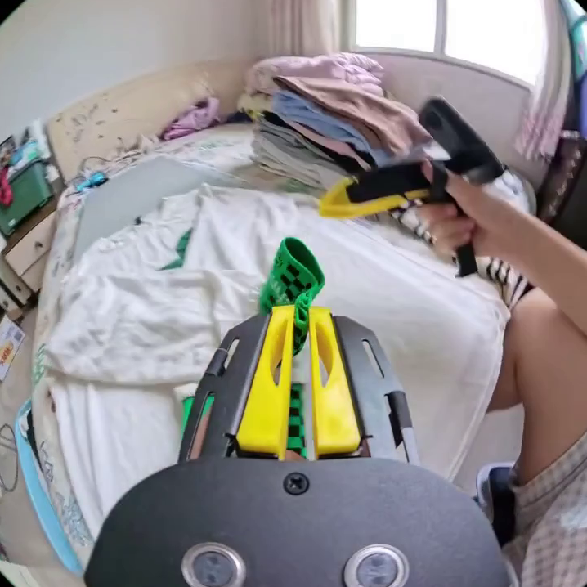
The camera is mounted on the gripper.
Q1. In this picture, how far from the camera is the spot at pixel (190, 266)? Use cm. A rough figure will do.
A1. around 39 centimeters

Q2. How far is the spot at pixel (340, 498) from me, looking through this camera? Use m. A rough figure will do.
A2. around 0.04 meters

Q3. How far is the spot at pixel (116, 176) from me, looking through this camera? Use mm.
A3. around 1093 millimeters

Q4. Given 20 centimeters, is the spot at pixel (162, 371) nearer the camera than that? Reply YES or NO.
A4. NO

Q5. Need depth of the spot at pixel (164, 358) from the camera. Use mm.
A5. around 277 millimeters

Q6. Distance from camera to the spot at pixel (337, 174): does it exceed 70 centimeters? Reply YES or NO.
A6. NO

